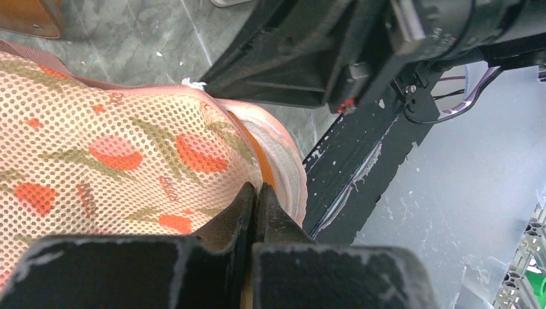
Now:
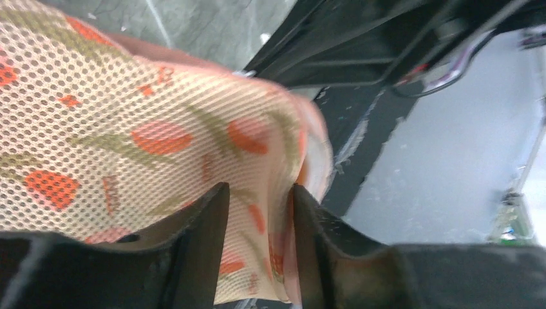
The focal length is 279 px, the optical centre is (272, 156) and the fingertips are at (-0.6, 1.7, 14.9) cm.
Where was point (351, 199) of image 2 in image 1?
[367, 216]
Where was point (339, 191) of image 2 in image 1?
[355, 207]
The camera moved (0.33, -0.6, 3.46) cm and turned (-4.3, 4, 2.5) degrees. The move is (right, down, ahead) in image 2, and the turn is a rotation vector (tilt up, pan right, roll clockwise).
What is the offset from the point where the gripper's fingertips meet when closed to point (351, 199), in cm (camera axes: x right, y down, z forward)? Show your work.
Match in image 1: (367, 216)
Lens distortion: small
Corrected for the turn = (367, 216) rotated by (4.3, -4, -2.5) degrees = (347, 190)
Shift in y = 190 - 199 = -9 px, too small to triangulate
Estimated depth ~ 30.8 cm
Right of the camera = (x - centre x) * depth / focal length = (351 - 272) * 30.8 / 279 = 8.7 cm
Down from the camera = (y - centre y) * depth / focal length = (199 - 156) * 30.8 / 279 = 4.7 cm
From the fingertips = (right, down, depth) - fingertips = (8.7, 4.7, 30.8) - (-0.6, 1.7, 14.9) = (9.3, 3.0, 15.9) cm
Between the fingers? no
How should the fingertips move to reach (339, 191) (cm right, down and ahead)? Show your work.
Match in image 1: (355, 207)
Lens distortion: small
Corrected for the turn = (355, 207) rotated by (4.3, -4, -2.5) degrees = (335, 182)
Shift in y = 182 - 191 = -9 px, too small to triangulate
Estimated depth ~ 29.7 cm
Right of the camera = (x - centre x) * depth / focal length = (339 - 272) * 29.7 / 279 = 7.1 cm
Down from the camera = (y - centre y) * depth / focal length = (191 - 156) * 29.7 / 279 = 3.7 cm
From the fingertips = (right, down, depth) - fingertips = (7.1, 3.7, 29.7) - (-0.6, 1.7, 14.9) = (7.7, 2.0, 14.8) cm
Between the fingers? no
